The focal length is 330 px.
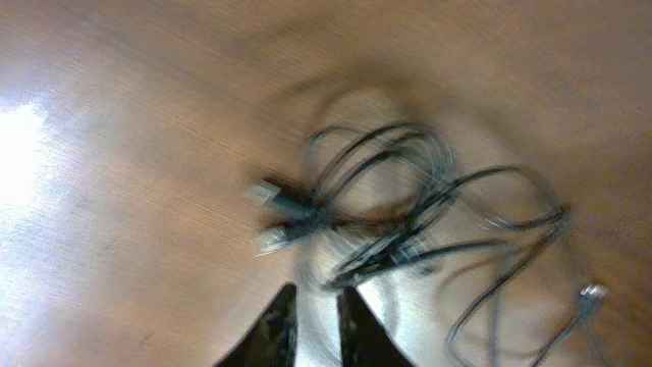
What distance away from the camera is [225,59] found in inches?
6.60

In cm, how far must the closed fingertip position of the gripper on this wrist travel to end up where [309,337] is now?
17.5

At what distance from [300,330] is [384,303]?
0.066 meters

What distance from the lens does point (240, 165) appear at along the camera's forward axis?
0.191 meters

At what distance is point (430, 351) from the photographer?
0.264m

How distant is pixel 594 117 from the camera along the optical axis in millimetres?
193

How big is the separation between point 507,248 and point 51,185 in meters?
0.290

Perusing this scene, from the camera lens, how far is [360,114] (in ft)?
0.602

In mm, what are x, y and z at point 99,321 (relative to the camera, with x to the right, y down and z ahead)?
(-160, 97, 230)

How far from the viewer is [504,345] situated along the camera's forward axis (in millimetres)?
267

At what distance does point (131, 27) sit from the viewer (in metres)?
0.159

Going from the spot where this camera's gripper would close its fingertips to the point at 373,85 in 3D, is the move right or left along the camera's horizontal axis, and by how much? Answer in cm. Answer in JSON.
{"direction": "right", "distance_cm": 2.6}

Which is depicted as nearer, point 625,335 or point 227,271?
point 227,271

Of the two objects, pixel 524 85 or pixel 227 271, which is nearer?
pixel 524 85

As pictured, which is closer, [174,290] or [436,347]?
[174,290]

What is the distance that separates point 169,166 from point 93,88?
5.4cm

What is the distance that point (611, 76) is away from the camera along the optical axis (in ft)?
0.603

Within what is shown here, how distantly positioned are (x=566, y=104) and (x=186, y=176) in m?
0.223

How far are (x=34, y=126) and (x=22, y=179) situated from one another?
0.113 ft

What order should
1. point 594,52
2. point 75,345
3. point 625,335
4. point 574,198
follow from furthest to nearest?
point 625,335
point 75,345
point 574,198
point 594,52

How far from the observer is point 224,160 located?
7.45 inches

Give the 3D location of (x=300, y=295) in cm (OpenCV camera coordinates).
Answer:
(-1.9, 7.8, 23.2)

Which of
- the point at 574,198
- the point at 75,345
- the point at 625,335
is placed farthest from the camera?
the point at 625,335

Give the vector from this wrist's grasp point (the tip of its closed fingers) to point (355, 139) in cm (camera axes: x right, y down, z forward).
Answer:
(1.7, -5.9, 9.4)

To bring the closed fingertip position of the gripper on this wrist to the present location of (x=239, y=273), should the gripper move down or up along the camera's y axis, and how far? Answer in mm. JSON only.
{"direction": "down", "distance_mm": 26}

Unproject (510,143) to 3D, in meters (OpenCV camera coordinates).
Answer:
(0.110, -0.024, 0.196)

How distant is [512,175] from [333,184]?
0.112 metres
